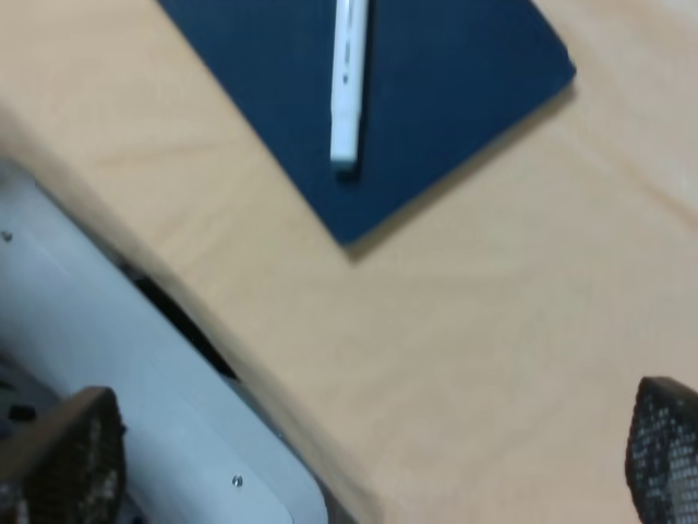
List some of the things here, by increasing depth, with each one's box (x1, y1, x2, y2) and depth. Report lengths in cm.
1. white pen: [330, 0, 369, 171], 33.7 cm
2. dark blue notebook: [160, 0, 575, 245], 34.6 cm

